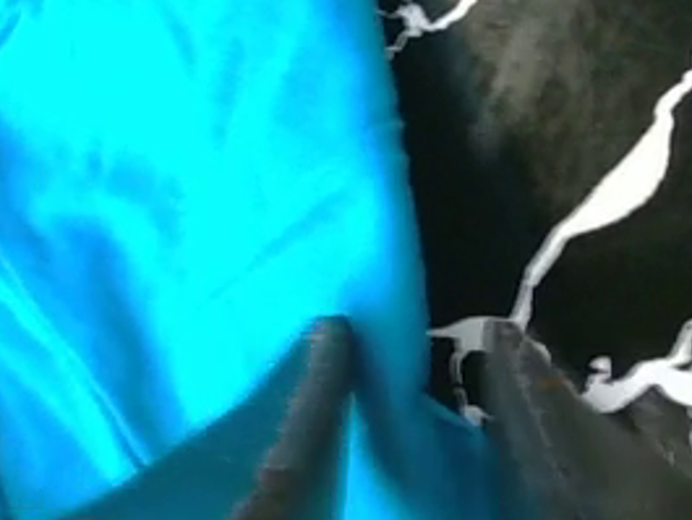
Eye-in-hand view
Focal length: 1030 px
[INFO] depth to pixel (473, 147) (meters): 0.160
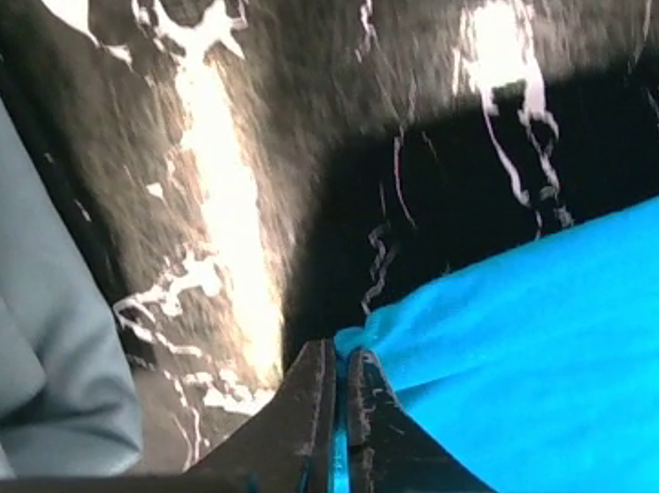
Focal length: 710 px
[INFO] depth to pixel (647, 179) (meters): 0.208
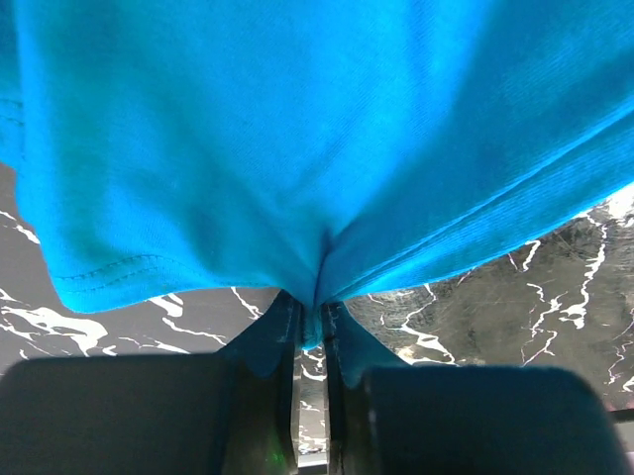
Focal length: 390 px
[INFO] depth to pixel (269, 182) (meters): 0.110
